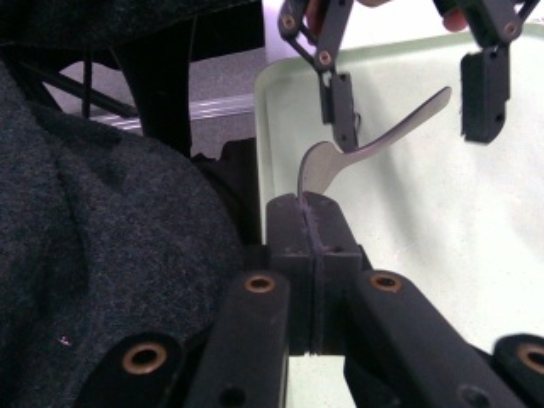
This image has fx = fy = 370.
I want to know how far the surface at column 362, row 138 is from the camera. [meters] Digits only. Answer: 0.286
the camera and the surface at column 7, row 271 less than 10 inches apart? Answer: yes
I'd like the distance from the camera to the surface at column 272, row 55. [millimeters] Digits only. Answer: 370
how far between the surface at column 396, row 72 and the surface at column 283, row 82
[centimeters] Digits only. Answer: 10.1
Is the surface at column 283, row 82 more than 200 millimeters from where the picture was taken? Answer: yes
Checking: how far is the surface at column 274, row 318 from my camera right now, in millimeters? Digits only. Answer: 64
